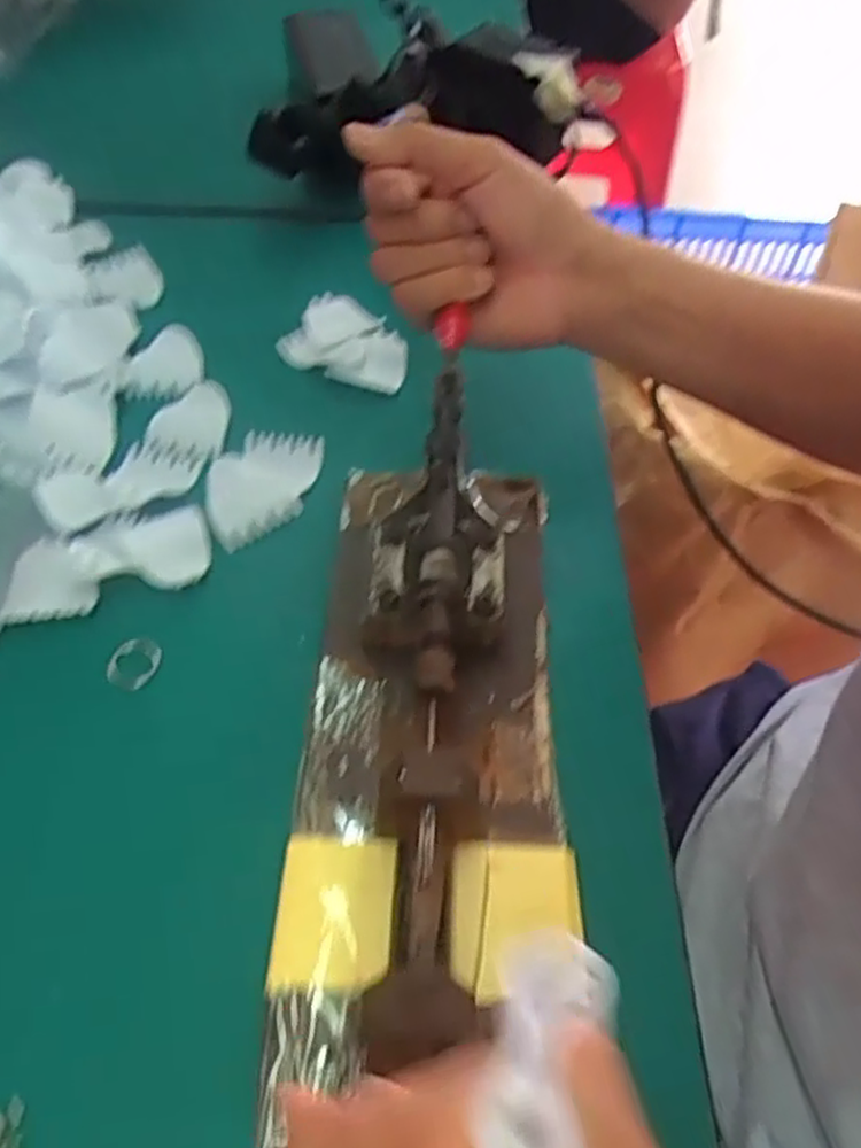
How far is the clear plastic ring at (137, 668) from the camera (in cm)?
36.0
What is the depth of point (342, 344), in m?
0.474
